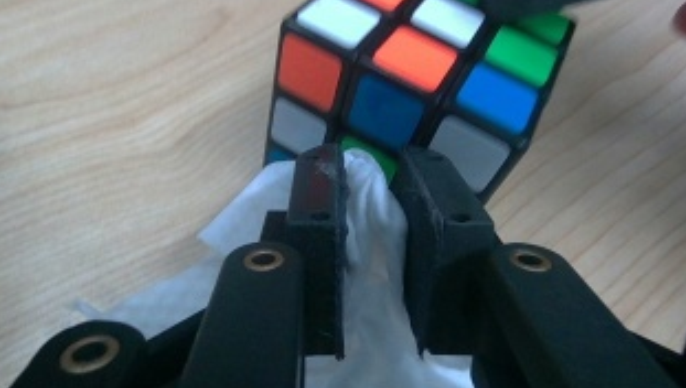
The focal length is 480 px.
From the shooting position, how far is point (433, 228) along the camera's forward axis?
76 millimetres

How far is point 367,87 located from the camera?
0.337ft

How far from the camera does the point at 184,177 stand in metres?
0.145

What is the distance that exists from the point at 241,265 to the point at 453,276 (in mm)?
33

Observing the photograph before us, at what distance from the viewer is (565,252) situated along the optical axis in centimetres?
15.3

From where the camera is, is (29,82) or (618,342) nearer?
(618,342)

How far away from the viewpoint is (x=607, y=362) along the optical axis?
0.053m

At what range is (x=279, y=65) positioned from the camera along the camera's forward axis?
0.361ft

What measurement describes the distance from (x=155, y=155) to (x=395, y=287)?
0.093 metres

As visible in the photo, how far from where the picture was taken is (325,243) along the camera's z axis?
7.4cm

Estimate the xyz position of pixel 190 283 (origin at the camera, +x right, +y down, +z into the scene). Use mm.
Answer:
(-36, 21, 113)

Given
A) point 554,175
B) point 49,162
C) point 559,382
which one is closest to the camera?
point 559,382

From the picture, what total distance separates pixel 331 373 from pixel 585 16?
7.88 inches

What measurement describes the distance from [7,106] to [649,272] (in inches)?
8.28

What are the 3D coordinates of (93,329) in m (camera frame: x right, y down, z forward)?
(-0.032, 0.017, 0.060)

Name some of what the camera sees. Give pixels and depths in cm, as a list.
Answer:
- white wipe (376, 347): 9.4 cm

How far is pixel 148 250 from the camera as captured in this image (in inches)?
5.20

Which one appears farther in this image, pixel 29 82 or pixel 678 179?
pixel 678 179
